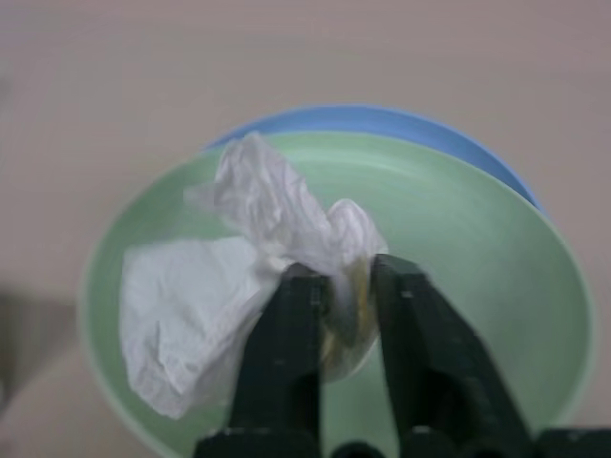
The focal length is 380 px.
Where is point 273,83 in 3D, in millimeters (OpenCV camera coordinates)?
(-23, -124, 321)

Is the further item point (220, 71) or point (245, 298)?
point (220, 71)

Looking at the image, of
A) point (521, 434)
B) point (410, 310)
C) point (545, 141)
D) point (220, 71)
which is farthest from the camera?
point (220, 71)

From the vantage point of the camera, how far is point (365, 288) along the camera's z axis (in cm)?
10.0

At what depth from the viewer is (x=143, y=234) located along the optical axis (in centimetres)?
17.7

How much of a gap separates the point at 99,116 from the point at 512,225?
0.293m

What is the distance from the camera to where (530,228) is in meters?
0.178

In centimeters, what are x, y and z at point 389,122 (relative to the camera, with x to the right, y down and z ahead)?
(5.9, -7.1, 25.0)

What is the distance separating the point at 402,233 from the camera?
0.654 feet

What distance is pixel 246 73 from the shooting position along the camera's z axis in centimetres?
33.2

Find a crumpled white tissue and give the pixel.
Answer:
[235, 278]

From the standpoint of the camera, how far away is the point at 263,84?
0.320 metres

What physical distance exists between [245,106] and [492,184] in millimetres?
189

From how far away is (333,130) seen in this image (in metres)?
0.256

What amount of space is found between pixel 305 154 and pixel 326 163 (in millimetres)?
14

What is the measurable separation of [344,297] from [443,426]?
0.039 metres

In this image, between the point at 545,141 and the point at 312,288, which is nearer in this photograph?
the point at 312,288

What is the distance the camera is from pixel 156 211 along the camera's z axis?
18.3 cm
